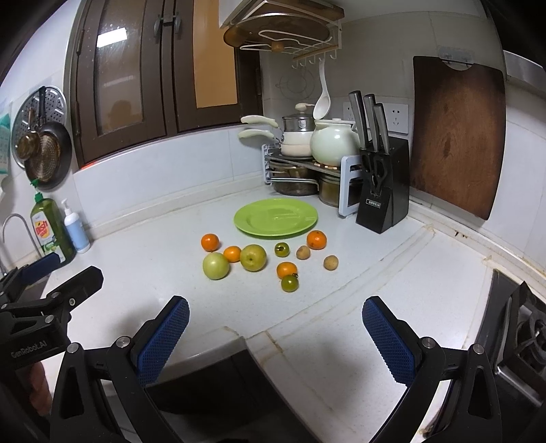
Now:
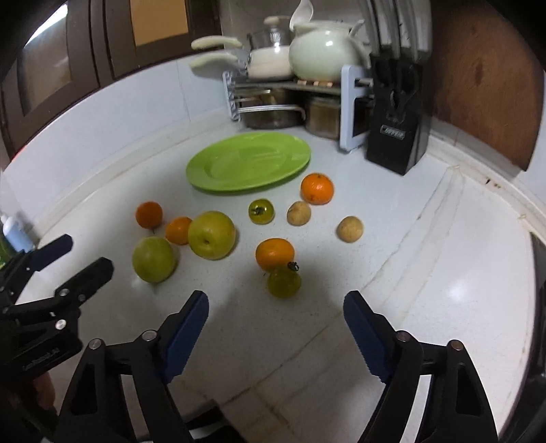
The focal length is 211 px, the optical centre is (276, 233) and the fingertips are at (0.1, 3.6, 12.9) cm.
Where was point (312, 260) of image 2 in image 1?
[306, 276]
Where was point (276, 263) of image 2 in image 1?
[286, 274]
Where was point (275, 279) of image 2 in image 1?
[284, 282]
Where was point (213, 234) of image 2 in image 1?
[255, 256]
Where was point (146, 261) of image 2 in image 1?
[211, 266]
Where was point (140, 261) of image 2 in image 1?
[207, 265]
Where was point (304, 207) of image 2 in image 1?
[306, 249]
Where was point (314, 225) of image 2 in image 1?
[311, 260]
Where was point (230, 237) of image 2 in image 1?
[263, 260]
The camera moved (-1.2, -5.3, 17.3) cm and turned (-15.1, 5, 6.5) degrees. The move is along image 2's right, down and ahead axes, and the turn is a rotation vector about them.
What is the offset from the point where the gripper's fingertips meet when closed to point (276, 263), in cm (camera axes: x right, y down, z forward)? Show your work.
In image 1: (286, 274)
Lens distortion: small
Without the rotation = (286, 274) rotated by (15.1, -5, -6.5) degrees = (269, 218)
Disparity in y = 218 - 263 = -45 px
Pixels from centre = 218 - 233 = -15 px
Depth = (focal length * move down - pixels from centre * move ahead) / disparity = (211 * (-5.3) - (-15) * 17.3) / (-45) = (-1118.3 - (-259.5)) / (-45) = -858.8 / (-45) = 19.1 cm
Right of the camera = (x - centre x) * depth / focal length = (276 - 276) * 19.1 / 211 = 0.0 cm
Down from the camera = (y - centre y) * depth / focal length = (263 - 233) * 19.1 / 211 = 2.7 cm
From the fingertips = (right, down, depth) - fingertips = (0.0, 2.7, 19.1) - (0.1, 3.6, 12.9) = (-0.1, -0.9, 6.2) cm
Between the fingers? no
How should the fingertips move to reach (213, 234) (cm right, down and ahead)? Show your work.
In image 1: (255, 256)
Lens distortion: small
Without the rotation = (255, 256) rotated by (15.1, -5, -6.5) degrees = (236, 203)
Disparity in y = 203 - 234 = -31 px
Pixels from centre = 203 - 233 = -30 px
Depth = (focal length * move down - pixels from centre * move ahead) / disparity = (211 * (-5.3) - (-30) * 17.3) / (-31) = (-1118.3 - (-519)) / (-31) = -599.3 / (-31) = 19.3 cm
Right of the camera = (x - centre x) * depth / focal length = (213 - 276) * 19.3 / 211 = -5.8 cm
Down from the camera = (y - centre y) * depth / focal length = (234 - 233) * 19.3 / 211 = 0.1 cm
From the fingertips = (right, down, depth) - fingertips = (-5.8, 0.1, 19.3) - (0.1, 3.6, 12.9) = (-5.9, -3.5, 6.4) cm
Between the fingers? no
